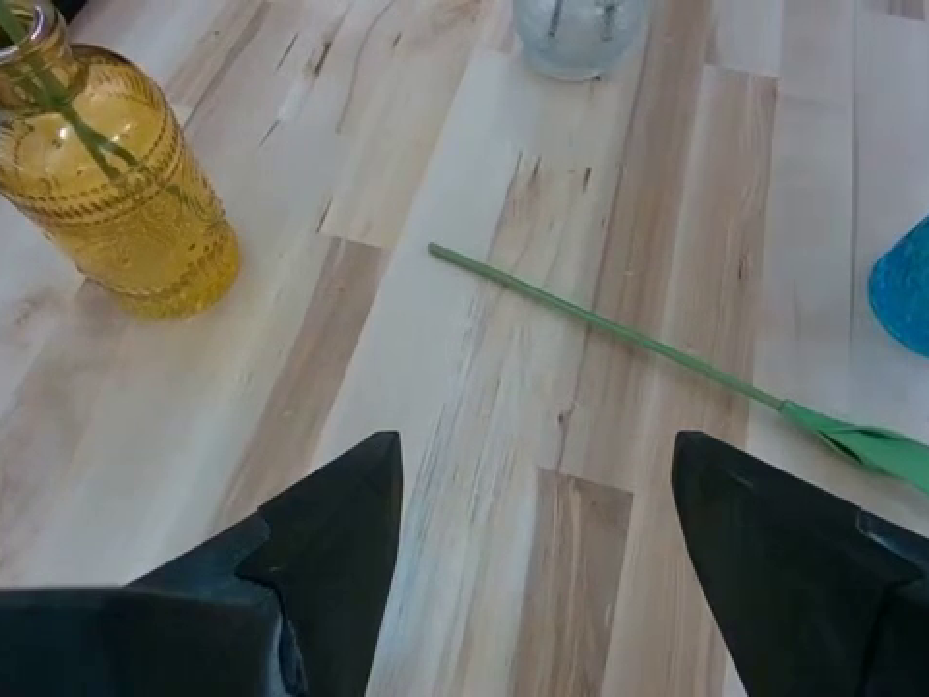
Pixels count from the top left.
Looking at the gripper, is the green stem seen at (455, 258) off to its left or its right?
Left

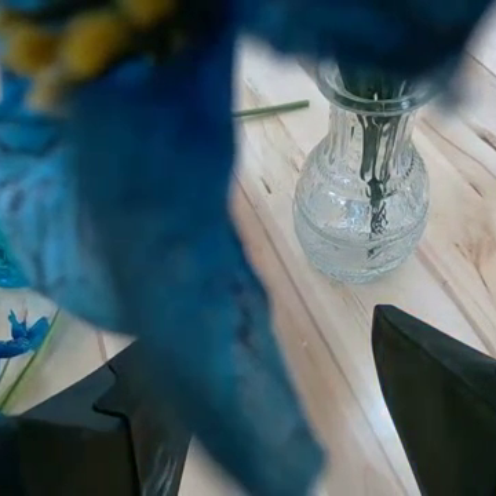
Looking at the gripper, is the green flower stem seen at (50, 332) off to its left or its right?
Left

